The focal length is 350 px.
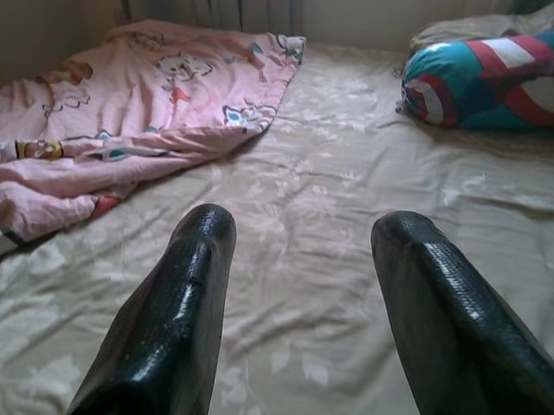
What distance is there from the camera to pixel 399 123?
85.4 centimetres

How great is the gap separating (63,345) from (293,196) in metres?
0.40

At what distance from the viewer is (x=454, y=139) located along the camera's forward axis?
0.80 meters

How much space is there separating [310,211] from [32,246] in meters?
0.42

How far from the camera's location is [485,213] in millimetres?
618

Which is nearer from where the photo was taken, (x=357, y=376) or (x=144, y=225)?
(x=357, y=376)

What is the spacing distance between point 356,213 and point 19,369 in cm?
49.5

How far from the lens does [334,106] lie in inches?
35.91

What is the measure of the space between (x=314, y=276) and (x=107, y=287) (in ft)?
0.91

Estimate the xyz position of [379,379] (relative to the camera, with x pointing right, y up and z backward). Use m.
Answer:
(0.113, -0.191, -0.383)

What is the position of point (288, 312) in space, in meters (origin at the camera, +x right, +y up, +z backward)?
(0.014, -0.134, -0.442)

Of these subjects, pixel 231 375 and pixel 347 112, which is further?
pixel 347 112

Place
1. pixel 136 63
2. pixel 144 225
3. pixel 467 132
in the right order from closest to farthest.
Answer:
pixel 144 225, pixel 467 132, pixel 136 63

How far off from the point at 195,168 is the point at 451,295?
64.2 centimetres

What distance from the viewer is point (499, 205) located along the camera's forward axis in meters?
0.63

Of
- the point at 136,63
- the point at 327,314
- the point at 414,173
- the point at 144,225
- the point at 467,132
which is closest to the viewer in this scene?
the point at 327,314

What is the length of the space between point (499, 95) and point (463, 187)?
0.26m

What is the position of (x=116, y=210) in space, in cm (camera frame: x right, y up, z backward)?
(-26.2, -0.6, -56.5)

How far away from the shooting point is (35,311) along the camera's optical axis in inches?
16.53

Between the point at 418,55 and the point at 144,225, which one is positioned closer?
the point at 144,225

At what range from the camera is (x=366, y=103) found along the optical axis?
3.082 ft

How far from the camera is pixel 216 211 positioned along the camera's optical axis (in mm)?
97

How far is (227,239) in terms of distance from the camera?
0.09 metres
